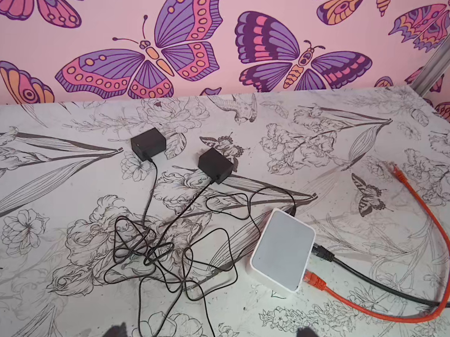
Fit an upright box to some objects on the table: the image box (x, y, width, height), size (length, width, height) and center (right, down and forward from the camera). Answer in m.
black power adapter: [198, 148, 36, 36]; [0.052, 0.035, 0.026]; [-0.016, 0.004, 0.430] m
black power adapter: [130, 128, 36, 33]; [0.051, 0.037, 0.026]; [-0.128, -0.029, 0.434] m

